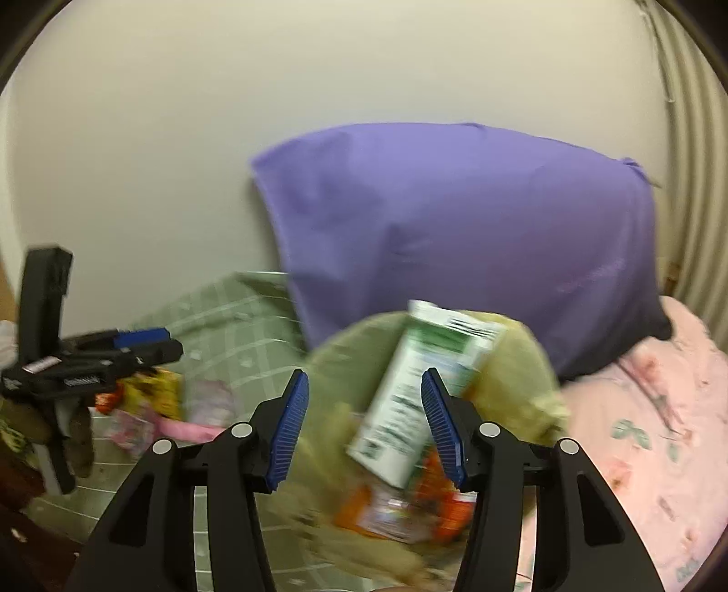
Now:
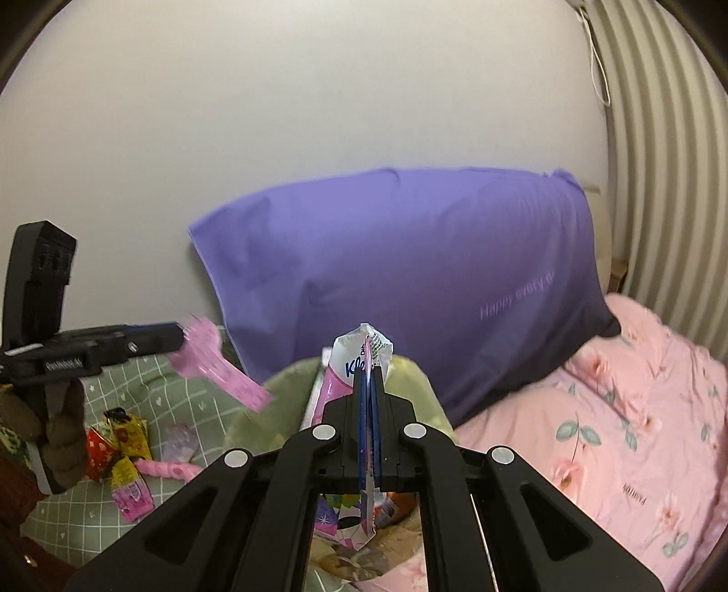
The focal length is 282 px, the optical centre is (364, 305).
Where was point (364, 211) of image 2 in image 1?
[453, 159]
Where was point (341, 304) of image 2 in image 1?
[425, 256]
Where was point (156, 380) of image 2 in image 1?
[197, 329]
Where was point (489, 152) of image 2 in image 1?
[566, 127]
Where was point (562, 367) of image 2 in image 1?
[616, 363]
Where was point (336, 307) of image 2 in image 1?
[419, 259]
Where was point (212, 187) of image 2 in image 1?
[280, 121]
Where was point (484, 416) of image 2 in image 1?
hidden
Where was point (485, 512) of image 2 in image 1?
on the gripper
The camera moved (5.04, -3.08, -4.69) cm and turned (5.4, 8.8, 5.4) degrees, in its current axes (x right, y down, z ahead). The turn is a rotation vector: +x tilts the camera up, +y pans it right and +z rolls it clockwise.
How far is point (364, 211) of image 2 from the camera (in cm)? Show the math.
Same point in image 1: (453, 159)
Lens distortion: too large to triangulate
Depth ≈ 41.3 cm
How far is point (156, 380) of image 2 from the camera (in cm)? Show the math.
Same point in image 1: (197, 329)
Lens distortion: too large to triangulate
Depth ≈ 38.6 cm
